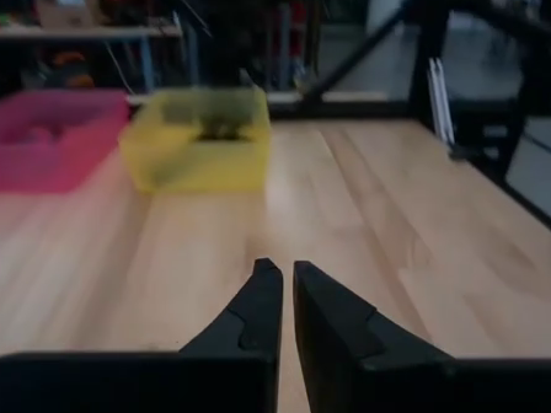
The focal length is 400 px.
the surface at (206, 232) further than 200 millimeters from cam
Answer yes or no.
yes
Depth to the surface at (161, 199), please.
487 millimeters
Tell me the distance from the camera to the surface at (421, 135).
695 millimeters
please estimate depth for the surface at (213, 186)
503 millimeters
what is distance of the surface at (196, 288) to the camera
352 millimeters
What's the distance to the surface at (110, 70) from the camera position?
2657 millimeters
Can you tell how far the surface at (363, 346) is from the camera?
63 millimeters
